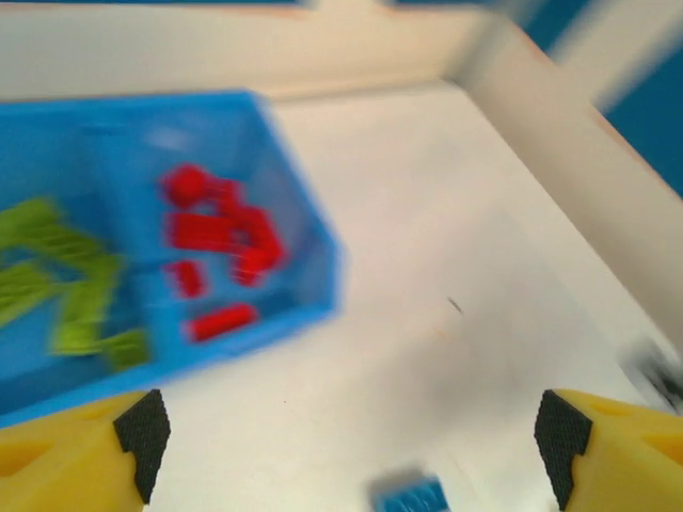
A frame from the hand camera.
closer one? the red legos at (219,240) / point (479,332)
Going with the red legos at (219,240).
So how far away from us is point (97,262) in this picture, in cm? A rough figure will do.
38 centimeters from the camera.
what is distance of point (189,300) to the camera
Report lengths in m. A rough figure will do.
I'd say 0.41 meters.
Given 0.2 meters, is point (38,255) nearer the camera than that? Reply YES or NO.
NO
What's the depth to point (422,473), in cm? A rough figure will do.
41 centimeters.
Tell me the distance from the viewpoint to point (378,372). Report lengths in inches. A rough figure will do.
The depth is 18 inches.
